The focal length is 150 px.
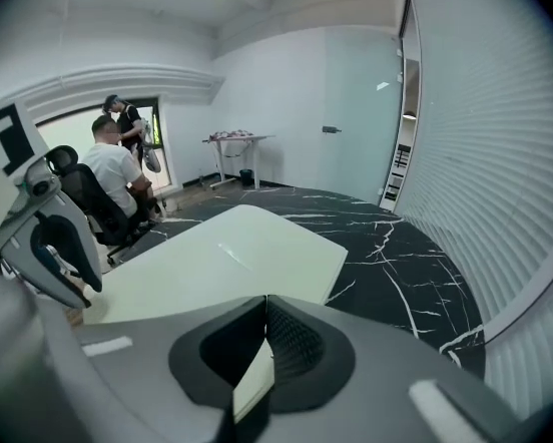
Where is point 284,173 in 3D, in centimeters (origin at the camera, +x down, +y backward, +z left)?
(-73.8, -230.1, -11.9)

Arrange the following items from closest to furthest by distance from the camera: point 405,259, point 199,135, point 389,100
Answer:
point 405,259 < point 389,100 < point 199,135

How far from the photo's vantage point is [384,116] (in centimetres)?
127.1

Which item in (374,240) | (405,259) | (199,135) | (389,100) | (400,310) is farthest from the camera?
(199,135)

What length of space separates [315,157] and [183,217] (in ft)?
6.41

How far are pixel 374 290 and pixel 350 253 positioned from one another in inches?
3.52

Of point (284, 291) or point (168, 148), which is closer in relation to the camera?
point (284, 291)

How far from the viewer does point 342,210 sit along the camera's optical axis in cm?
43.8

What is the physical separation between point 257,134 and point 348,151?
1.38 meters

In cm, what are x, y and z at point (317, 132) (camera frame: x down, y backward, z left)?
(-114.3, -178.6, -53.2)

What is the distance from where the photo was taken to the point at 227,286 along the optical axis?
188mm

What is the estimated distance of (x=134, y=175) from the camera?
0.75 m

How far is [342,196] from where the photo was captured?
535mm

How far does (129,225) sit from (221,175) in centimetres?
194.6

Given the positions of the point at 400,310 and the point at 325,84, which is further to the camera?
the point at 325,84

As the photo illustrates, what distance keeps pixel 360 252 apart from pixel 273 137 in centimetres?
224.5

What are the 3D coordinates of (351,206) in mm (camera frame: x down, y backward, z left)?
(-47, -465, -240)

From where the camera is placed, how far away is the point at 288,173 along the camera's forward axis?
7.448 ft

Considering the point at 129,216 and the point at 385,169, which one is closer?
the point at 129,216

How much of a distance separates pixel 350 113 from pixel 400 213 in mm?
1273

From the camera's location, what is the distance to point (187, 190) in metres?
2.44

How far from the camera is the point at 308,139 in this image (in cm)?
188.6

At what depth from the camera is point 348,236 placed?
1.089 ft
